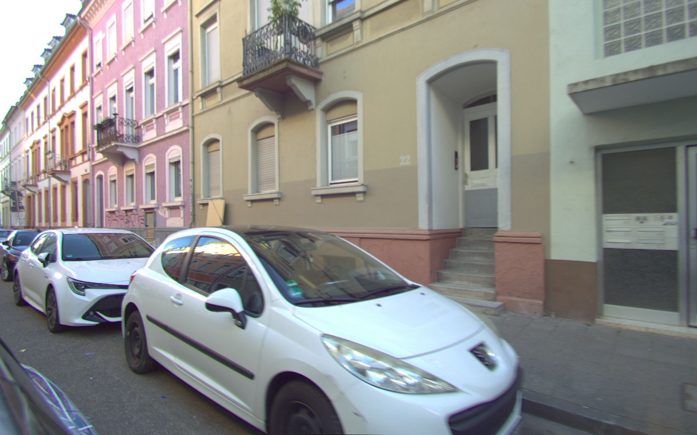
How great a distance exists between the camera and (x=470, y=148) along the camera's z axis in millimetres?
7028

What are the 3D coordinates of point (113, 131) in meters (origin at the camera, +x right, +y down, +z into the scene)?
(-8.98, -3.24, 14.12)

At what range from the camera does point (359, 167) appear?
6.95m

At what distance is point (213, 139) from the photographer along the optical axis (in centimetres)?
1066

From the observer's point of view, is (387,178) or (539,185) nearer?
(539,185)

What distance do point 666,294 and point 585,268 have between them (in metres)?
0.83

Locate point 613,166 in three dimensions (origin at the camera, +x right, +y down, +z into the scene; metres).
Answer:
(3.41, -0.61, 4.57)

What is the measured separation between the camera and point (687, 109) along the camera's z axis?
3.96m

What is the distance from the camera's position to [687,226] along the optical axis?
4.12 meters

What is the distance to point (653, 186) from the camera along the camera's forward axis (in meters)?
4.33

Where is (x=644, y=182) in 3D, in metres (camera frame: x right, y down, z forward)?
(3.65, -0.40, 4.38)

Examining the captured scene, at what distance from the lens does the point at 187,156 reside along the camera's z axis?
38.7ft

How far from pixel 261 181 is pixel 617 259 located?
748cm

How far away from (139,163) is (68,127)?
11.7 m

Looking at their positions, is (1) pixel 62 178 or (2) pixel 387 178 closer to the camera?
(2) pixel 387 178

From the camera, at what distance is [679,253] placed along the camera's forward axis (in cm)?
417

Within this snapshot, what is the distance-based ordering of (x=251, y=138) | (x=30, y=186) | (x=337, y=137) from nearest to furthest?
1. (x=337, y=137)
2. (x=251, y=138)
3. (x=30, y=186)

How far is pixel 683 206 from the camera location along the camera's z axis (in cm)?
415

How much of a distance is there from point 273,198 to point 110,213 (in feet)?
40.6

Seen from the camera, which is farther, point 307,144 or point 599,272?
point 307,144

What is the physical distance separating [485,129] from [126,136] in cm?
1477

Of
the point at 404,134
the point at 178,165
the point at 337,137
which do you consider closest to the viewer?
the point at 404,134

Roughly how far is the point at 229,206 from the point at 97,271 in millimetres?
5131
